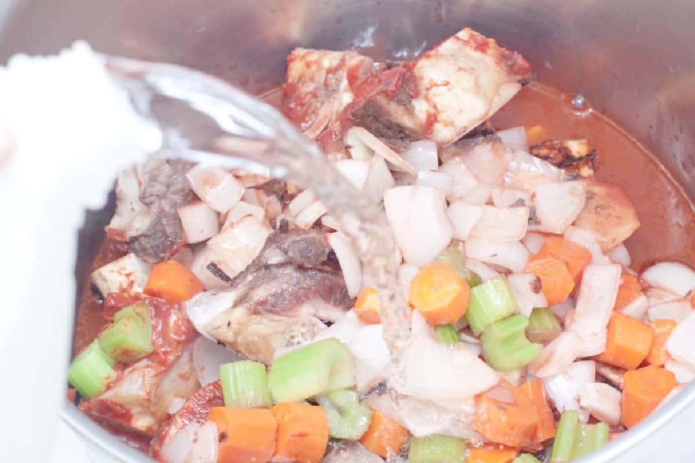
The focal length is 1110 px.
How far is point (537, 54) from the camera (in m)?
0.552
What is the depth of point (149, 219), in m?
0.491
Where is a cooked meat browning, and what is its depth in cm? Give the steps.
Location: (567, 156)
Edge pixels: (531, 146), (593, 164)
Size in the image = √((593 − 531)² + (164 − 146)²) = 65 px
Real size ≈ 3.0 cm
Depth = focal length × real size ÷ size in the image = 1110 × 3.0 ÷ 65 = 51.2 cm
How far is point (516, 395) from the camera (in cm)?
43.3
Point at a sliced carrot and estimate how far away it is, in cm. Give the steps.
Location: (439, 293)
Edge pixels: (420, 269), (459, 318)
Size in the image = √((459 − 420)² + (318 − 269)²) = 63 px
Real size ≈ 2.5 cm
Depth = focal length × real size ÷ size in the image = 1110 × 2.5 ÷ 63 = 44.0 cm
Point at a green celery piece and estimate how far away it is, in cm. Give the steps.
Location: (311, 371)
Edge pixels: (268, 385), (352, 358)
Size in the image = √((352 − 268)² + (385 − 358)²) = 88 px
Real size ≈ 3.4 cm
Depth = focal length × real size ÷ size in the image = 1110 × 3.4 ÷ 88 = 42.9 cm
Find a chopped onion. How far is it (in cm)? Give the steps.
Location: (418, 221)
Edge pixels: (405, 186), (433, 260)
Size in the image = √((433 − 405)² + (260 − 186)²) = 79 px
Real size ≈ 3.3 cm
Depth = focal length × real size ÷ size in the image = 1110 × 3.3 ÷ 79 = 46.4 cm
